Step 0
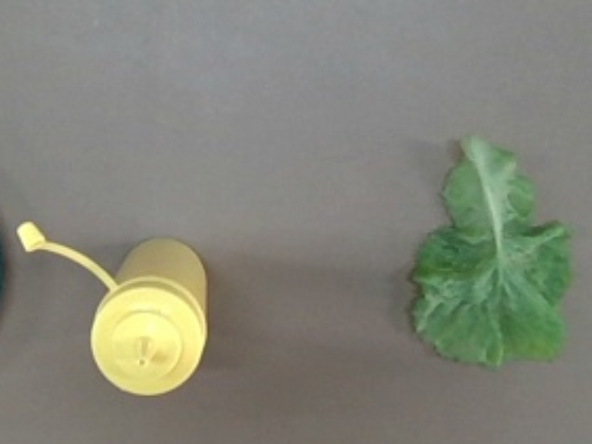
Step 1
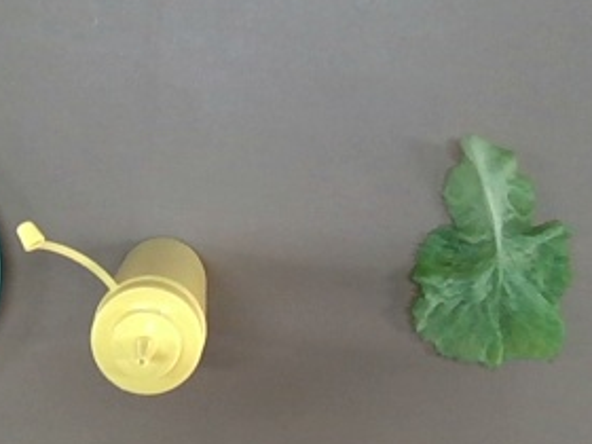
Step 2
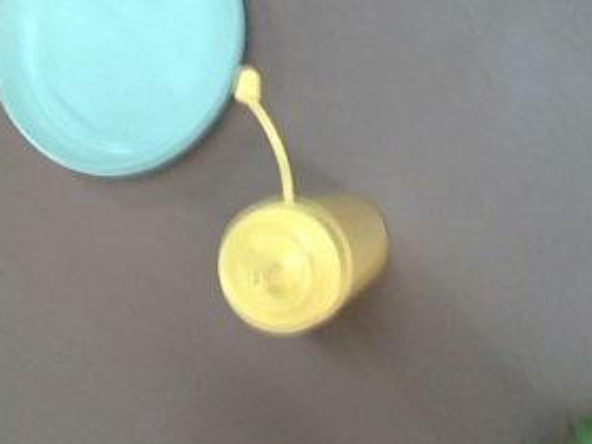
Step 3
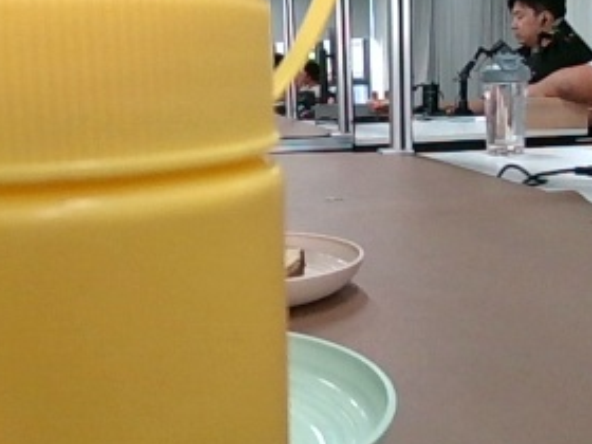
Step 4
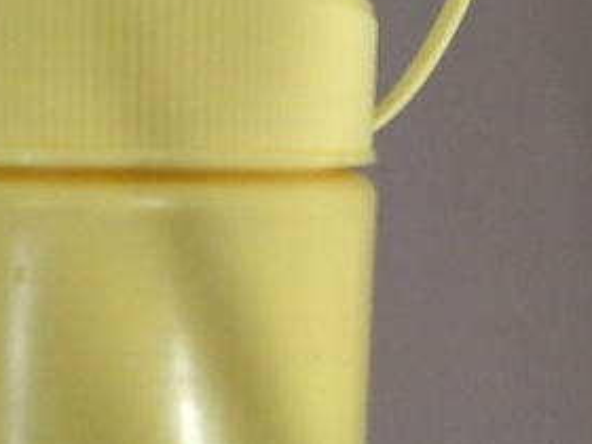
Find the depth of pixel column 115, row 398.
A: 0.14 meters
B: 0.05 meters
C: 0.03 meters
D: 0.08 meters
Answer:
D
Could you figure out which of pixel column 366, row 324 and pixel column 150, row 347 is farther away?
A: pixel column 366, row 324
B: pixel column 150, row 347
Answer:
A
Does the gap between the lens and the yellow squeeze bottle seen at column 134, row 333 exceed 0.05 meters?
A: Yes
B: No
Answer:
A
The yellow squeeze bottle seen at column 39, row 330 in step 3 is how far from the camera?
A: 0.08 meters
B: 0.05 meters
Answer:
A
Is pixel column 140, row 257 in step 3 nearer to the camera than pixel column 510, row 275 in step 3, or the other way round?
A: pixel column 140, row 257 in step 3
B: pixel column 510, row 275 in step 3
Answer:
A
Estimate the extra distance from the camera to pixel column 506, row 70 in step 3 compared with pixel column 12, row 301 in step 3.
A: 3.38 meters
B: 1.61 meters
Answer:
B
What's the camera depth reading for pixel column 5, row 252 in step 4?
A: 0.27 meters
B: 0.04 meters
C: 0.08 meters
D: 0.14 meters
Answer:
C
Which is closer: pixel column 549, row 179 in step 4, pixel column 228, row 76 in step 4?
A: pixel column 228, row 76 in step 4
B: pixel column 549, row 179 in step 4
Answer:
A
